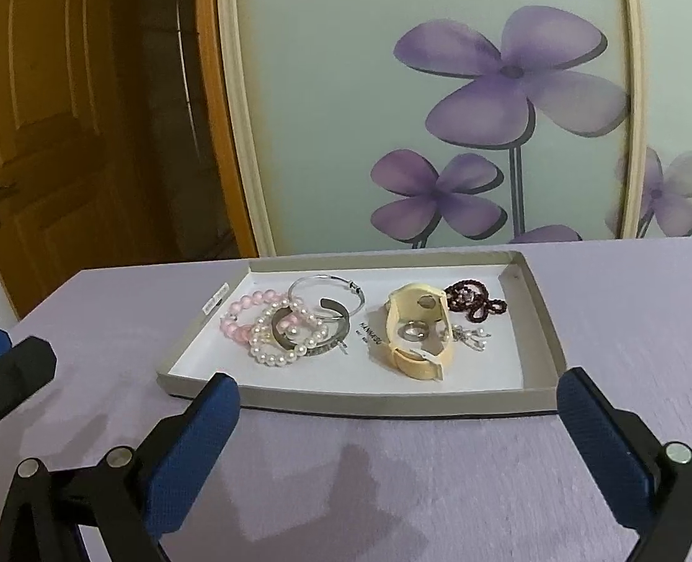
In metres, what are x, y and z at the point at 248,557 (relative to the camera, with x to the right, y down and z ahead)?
(-0.058, 0.146, 0.160)

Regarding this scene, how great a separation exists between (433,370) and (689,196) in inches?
35.32

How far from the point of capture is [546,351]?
24.5 cm

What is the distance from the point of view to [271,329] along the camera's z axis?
0.325 m

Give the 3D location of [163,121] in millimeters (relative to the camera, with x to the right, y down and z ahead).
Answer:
(-1069, -877, 1868)

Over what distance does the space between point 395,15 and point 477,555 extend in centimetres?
76.3

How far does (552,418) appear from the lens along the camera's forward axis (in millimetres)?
205

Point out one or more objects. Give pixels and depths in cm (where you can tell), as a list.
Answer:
- pink bead bracelet [229,320]
- shallow grey tray [543,333]: 25.9 cm
- silver hoop [326,293]
- cream band [419,339]
- brown wooden door [35,110]
- pearl bracelet [276,352]

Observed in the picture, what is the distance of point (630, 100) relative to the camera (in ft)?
1.800

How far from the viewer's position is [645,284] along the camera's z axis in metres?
0.300

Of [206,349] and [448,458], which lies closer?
[448,458]

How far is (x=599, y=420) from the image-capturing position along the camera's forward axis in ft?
0.238

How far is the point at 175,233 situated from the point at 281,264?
6.070 ft

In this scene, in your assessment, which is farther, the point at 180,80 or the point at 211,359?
the point at 180,80

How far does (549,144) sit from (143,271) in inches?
30.01

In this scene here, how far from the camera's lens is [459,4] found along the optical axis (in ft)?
1.782

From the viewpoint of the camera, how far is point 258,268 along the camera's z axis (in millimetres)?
426

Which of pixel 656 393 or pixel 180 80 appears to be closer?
pixel 656 393
